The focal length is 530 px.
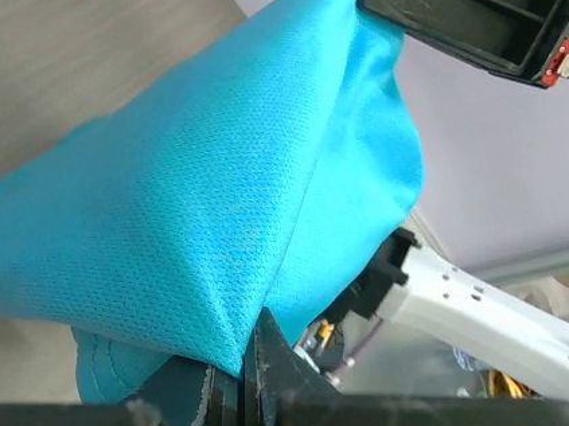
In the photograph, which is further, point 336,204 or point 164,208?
point 336,204

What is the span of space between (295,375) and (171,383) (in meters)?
0.02

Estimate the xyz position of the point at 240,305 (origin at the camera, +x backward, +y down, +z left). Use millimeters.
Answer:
(-109, 19, 9)

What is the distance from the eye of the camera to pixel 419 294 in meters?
0.44

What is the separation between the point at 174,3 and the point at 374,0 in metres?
0.40

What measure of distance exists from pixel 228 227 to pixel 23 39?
412mm

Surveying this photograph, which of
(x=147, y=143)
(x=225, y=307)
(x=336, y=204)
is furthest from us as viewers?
(x=336, y=204)

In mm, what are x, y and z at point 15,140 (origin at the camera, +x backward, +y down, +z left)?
(-408, -58, 213)

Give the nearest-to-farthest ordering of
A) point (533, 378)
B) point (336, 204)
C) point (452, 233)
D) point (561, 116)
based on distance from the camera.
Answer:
1. point (336, 204)
2. point (533, 378)
3. point (561, 116)
4. point (452, 233)

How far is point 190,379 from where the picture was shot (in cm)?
8.6

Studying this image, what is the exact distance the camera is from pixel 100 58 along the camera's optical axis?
1.613ft

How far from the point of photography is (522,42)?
0.25 m

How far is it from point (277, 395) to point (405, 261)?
1.279ft

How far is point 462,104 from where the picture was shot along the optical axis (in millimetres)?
690

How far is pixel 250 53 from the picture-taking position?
17.3 centimetres

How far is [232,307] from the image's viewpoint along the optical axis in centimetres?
10.8

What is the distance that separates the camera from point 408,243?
467mm

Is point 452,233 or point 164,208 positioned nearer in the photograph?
point 164,208

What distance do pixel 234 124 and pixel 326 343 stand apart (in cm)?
47.7

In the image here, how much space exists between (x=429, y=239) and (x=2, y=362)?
0.62 m

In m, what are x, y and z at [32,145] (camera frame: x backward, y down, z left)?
(-0.417, -0.054, 0.203)

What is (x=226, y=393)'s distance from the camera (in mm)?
84

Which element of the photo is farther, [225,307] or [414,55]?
[414,55]
